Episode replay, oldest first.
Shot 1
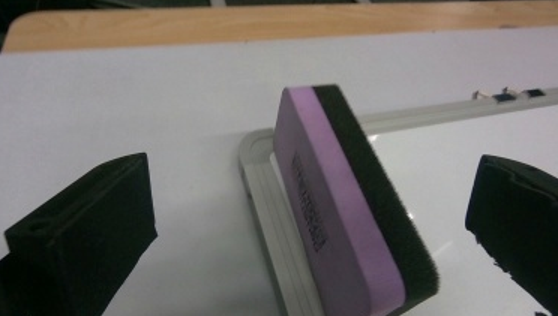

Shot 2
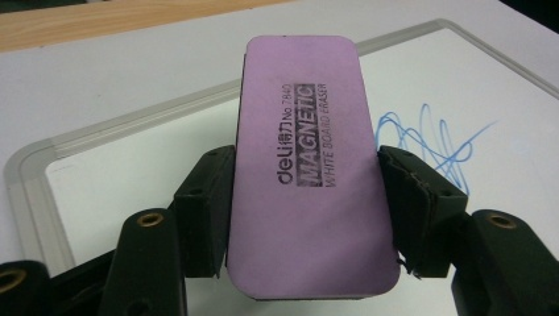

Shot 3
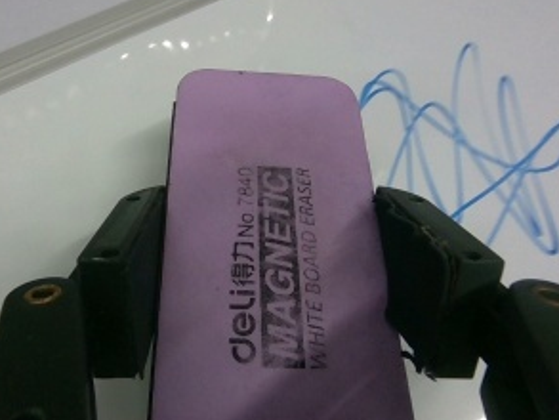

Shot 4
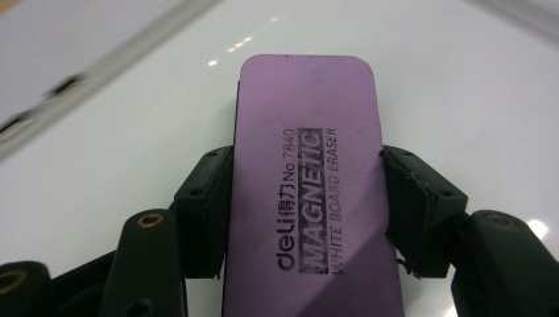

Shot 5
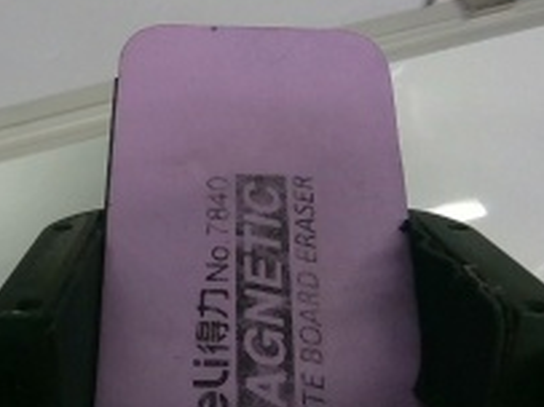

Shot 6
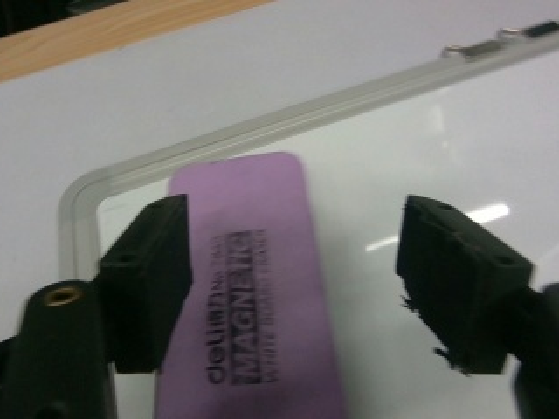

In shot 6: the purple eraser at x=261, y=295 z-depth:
4.1 in
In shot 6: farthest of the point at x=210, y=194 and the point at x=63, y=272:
the point at x=63, y=272
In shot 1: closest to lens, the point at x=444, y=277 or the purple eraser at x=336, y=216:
the purple eraser at x=336, y=216
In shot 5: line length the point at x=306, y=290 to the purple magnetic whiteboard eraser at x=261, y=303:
0.3 in
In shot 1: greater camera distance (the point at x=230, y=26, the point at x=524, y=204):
the point at x=230, y=26
